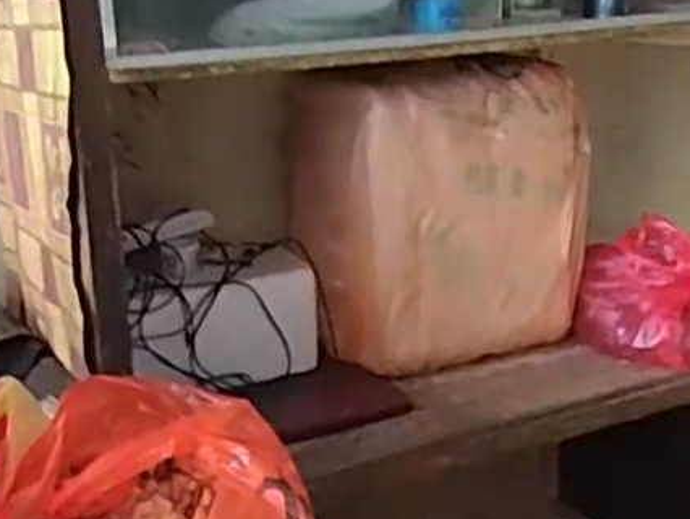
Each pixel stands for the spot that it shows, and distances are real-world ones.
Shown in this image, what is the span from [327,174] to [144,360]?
390 mm

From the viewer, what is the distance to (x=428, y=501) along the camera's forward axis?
2143mm

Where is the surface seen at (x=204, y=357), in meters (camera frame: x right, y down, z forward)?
(-0.207, 0.145, 1.512)

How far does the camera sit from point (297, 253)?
159.0cm

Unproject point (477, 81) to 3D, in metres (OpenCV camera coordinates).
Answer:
(0.195, -0.262, 1.515)

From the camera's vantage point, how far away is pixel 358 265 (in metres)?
1.549

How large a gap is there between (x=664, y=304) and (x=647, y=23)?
0.439 meters

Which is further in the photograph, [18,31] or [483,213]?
[483,213]

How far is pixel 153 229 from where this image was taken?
59.00 inches

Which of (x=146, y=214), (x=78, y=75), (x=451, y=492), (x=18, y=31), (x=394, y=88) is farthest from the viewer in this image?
(x=451, y=492)

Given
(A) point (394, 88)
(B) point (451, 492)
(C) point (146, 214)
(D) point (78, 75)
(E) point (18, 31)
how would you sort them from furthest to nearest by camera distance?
1. (B) point (451, 492)
2. (C) point (146, 214)
3. (A) point (394, 88)
4. (E) point (18, 31)
5. (D) point (78, 75)

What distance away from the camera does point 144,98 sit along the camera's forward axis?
1.632 meters

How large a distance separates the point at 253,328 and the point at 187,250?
0.155m

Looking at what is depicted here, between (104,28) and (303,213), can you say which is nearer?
(104,28)

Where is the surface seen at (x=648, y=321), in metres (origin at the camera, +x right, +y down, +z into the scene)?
(0.473, 0.097, 1.603)

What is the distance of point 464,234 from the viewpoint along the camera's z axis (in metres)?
1.567

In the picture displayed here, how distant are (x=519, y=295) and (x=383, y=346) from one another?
0.236m

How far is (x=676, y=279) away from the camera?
1645 mm

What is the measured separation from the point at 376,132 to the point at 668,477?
1150 millimetres

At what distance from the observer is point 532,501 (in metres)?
2.215

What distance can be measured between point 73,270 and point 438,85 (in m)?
0.617

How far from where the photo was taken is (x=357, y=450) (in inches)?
57.01

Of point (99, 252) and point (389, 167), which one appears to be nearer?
point (99, 252)
